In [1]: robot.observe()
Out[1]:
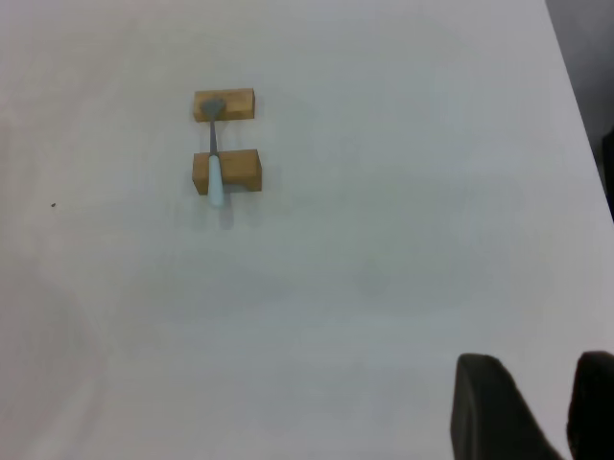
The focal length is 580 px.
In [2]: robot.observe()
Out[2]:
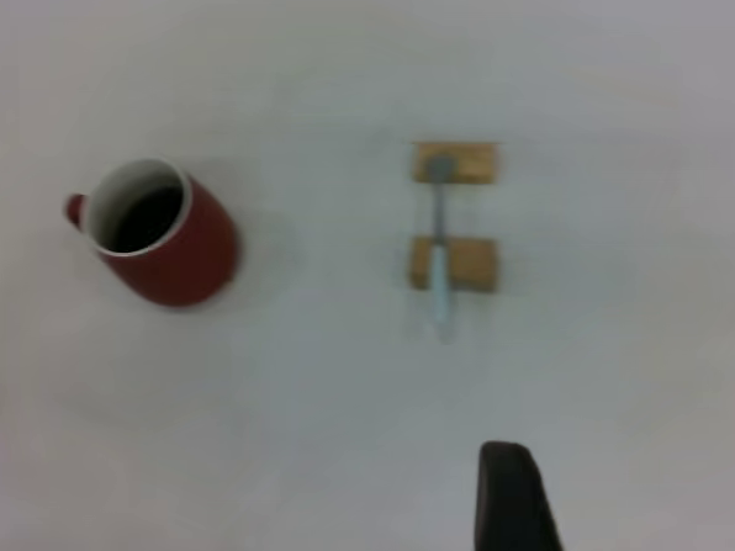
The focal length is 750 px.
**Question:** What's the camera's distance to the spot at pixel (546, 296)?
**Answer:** 20.6 inches

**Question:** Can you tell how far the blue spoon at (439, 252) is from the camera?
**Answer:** 20.5 inches

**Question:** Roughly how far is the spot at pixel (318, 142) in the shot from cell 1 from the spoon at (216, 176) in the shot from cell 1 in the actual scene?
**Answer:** 4.5 inches

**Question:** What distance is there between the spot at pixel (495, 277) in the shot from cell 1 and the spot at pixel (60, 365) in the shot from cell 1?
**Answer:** 14.8 inches

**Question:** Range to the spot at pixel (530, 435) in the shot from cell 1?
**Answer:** 3.5 inches

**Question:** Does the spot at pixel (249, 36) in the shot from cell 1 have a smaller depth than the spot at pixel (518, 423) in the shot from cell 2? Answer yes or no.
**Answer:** No

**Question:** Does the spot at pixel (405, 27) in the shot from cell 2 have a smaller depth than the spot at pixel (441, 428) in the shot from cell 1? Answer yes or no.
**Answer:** No

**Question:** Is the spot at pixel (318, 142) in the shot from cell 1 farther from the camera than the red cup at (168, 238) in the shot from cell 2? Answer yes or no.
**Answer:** Yes

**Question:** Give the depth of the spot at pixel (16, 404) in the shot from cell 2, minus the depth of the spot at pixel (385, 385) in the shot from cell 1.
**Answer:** 3.8 inches

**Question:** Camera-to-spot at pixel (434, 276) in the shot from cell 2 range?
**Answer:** 20.2 inches

